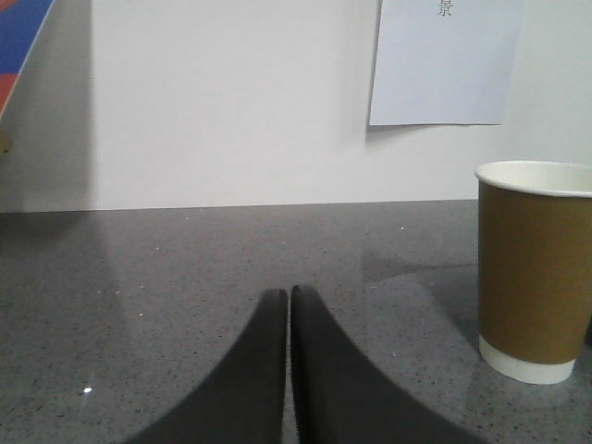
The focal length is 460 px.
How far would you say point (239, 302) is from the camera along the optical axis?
38.8 cm

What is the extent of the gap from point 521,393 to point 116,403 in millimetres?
247

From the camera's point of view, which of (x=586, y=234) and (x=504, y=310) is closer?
(x=586, y=234)

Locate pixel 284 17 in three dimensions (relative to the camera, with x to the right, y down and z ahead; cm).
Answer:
(0.0, -23.8, 58.1)

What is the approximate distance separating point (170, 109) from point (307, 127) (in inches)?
7.31

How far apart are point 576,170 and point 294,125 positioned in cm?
37.8

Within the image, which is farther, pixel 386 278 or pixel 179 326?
pixel 386 278

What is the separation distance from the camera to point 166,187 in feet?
2.09

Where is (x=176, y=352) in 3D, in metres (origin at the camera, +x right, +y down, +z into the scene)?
(-0.076, 0.105, 0.320)

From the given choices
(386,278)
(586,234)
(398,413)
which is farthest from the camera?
(386,278)

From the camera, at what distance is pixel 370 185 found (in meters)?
0.67

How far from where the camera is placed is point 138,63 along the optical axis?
0.58m

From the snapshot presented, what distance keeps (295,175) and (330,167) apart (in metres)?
0.05

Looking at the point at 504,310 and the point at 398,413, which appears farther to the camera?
the point at 504,310

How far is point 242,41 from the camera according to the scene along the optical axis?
1.921 ft

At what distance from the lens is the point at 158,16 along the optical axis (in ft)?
1.85

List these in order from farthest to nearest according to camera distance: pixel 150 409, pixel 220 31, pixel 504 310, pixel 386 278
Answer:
1. pixel 220 31
2. pixel 386 278
3. pixel 504 310
4. pixel 150 409

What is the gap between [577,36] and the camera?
626 millimetres

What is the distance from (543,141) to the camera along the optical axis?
2.207 feet

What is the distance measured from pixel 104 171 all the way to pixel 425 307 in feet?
1.48

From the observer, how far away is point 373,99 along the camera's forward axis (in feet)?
2.00

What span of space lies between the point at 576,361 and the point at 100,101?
22.49 inches

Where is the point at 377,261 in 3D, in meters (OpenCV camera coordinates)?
(0.097, 0.060, 0.472)
